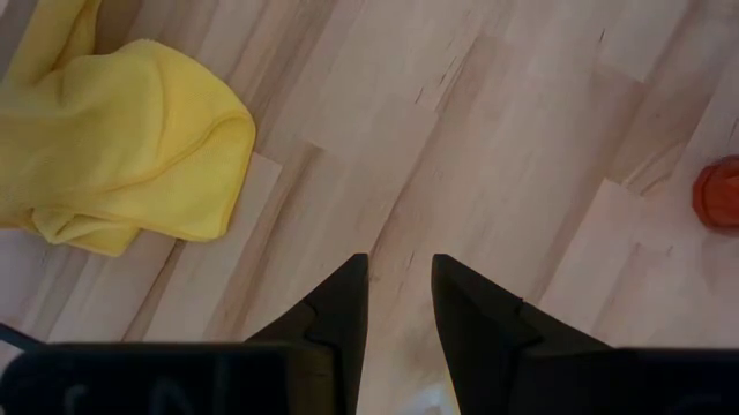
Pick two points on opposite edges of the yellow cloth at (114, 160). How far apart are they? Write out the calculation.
True size ≈ 16.4 cm
Edges: (91, 250), (146, 39)
Size in the image = sqrt((146 - 91)^2 + (250 - 39)^2) = 218 px
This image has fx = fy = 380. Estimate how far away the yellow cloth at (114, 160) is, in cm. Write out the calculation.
Distance = focal length * true size / size in the image = 380 * 16.4 / 218 = 28.6 cm
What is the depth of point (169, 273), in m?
0.296
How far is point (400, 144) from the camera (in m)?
0.293
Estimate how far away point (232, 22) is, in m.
0.290
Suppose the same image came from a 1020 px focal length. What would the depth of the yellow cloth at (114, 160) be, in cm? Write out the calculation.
Distance = focal length * true size / size in the image = 1020 * 16.4 / 218 = 76.7 cm
